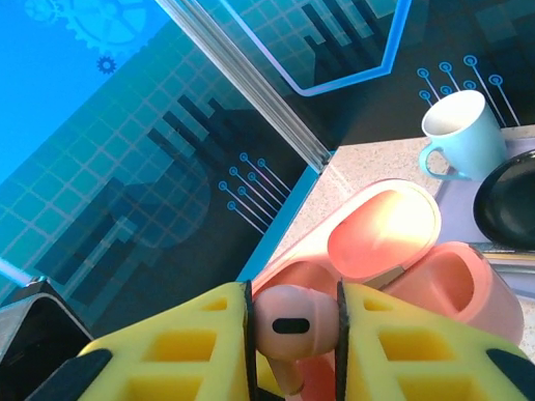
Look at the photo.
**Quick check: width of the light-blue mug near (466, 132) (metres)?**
about 0.094 m

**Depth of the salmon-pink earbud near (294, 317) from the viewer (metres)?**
about 0.078 m

